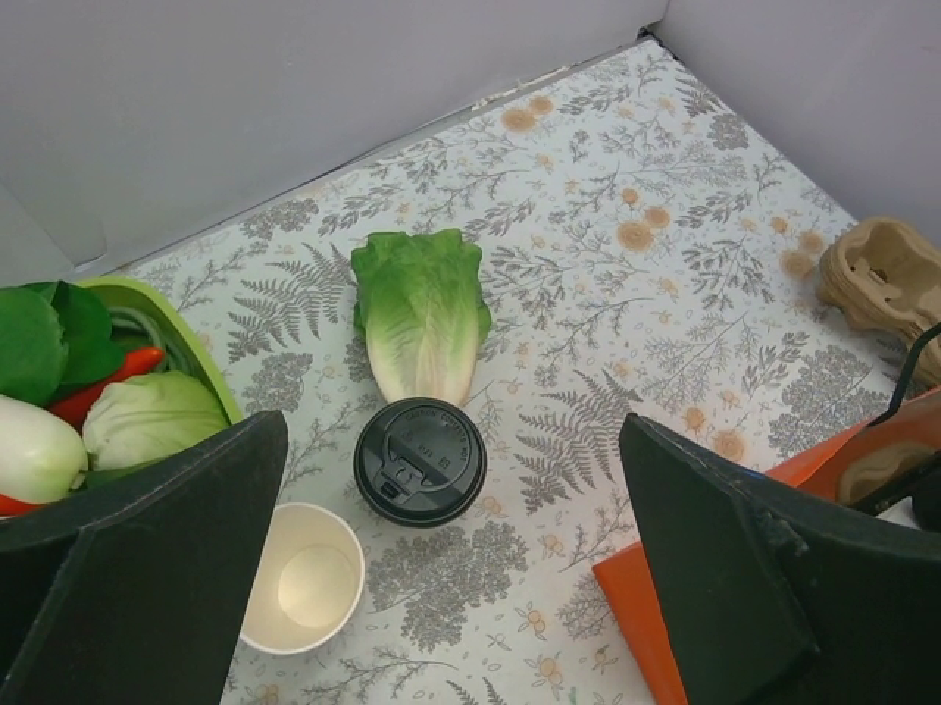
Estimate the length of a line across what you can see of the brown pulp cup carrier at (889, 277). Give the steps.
Actual size: about 10.9 cm
Edges: (848, 324), (924, 239)
Size in the image = sqrt((924 - 848)^2 + (324 - 239)^2) = 114 px
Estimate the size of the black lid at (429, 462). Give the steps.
Actual size: about 8.7 cm
Edges: (355, 462), (485, 462)
Size in the image = 485 - 355 = 130 px
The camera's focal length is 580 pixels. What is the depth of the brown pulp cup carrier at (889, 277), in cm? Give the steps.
Distance = focal length * actual size / size in the image = 580 * 10.9 / 114 = 55.5 cm
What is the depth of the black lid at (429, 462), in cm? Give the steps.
Distance = focal length * actual size / size in the image = 580 * 8.7 / 130 = 38.8 cm
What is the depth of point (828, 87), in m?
0.655
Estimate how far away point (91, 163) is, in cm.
48.2
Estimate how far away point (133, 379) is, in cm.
39.7
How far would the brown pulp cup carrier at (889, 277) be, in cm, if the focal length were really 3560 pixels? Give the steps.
Distance = focal length * actual size / size in the image = 3560 * 10.9 / 114 = 340.4 cm
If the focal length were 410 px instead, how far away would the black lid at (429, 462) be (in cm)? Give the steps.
Distance = focal length * actual size / size in the image = 410 * 8.7 / 130 = 27.4 cm
